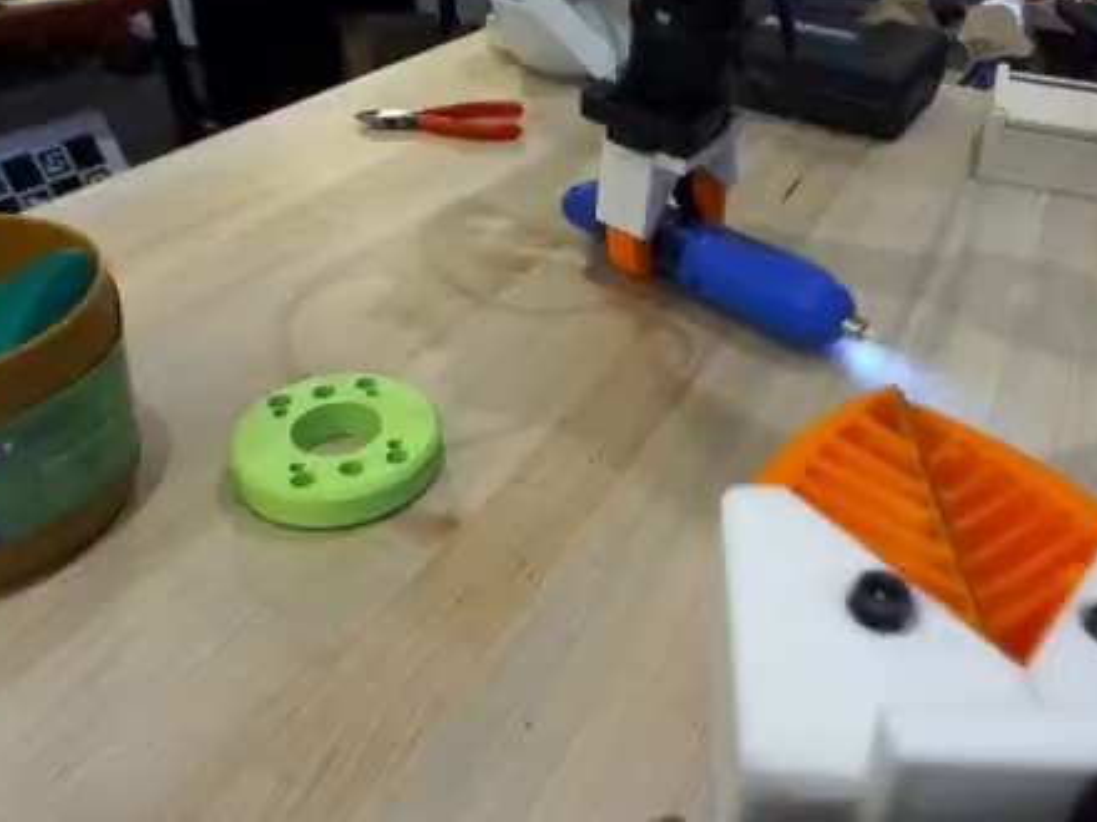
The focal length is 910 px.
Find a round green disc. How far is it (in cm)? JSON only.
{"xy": [340, 437], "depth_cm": 41.9}
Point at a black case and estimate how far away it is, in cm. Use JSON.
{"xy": [853, 83], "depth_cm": 75.9}
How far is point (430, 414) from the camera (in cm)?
41.3
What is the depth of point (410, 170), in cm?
67.0
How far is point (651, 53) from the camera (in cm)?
46.7
